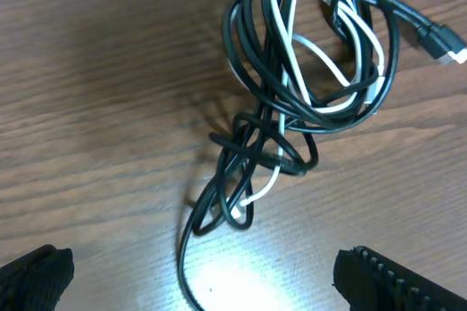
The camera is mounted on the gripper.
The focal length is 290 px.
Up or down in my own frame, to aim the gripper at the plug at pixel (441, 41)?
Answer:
up
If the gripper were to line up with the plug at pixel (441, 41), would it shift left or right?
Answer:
right
